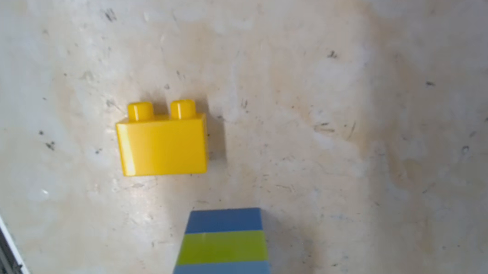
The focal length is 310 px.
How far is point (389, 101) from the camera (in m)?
0.121
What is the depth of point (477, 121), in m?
0.123
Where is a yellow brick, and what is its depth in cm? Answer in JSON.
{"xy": [164, 143], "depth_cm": 11.2}
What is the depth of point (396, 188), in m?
0.133
